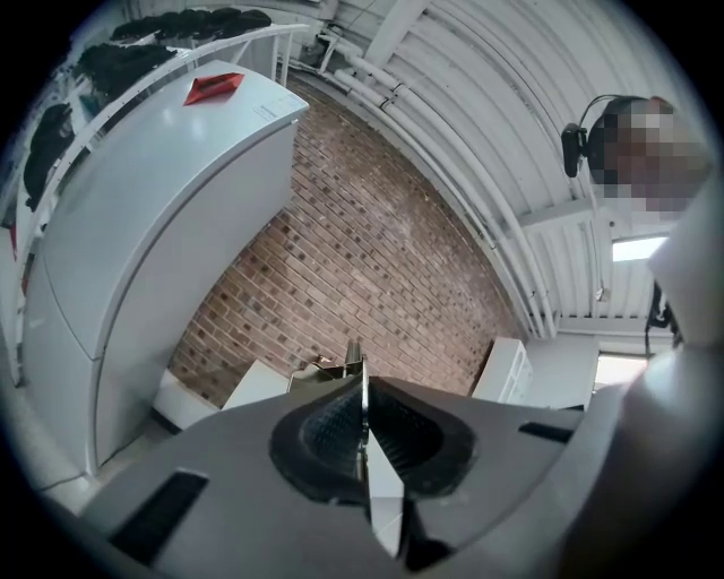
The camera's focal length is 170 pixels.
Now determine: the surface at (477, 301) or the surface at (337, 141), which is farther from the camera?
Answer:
The surface at (477, 301) is the more distant one.
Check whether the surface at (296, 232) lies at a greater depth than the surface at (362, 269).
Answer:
Nope
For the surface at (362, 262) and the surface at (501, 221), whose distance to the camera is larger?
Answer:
The surface at (501, 221) is further away.
